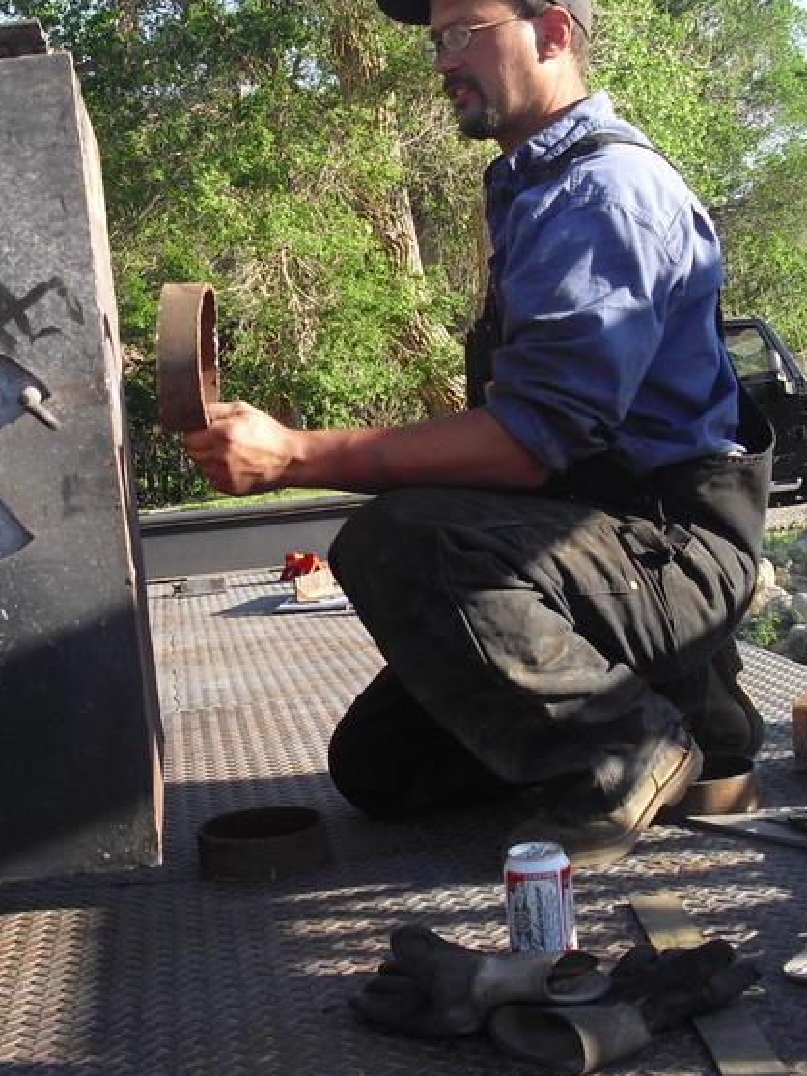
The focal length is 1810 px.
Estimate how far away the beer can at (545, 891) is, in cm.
182.8
